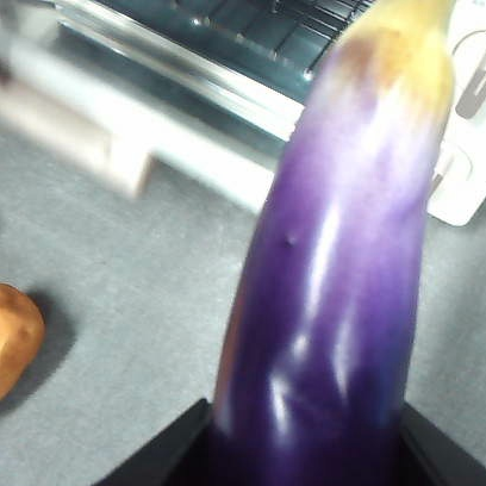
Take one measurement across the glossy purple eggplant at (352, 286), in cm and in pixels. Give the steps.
Actual span ~ 3.0 cm
Opposite edges: (242, 272), (417, 295)
Apparent span = sqrt((417 - 242)**2 + (295 - 272)**2) = 177 px
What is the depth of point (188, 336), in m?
0.348
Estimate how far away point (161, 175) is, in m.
0.392
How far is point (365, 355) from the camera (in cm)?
8.3
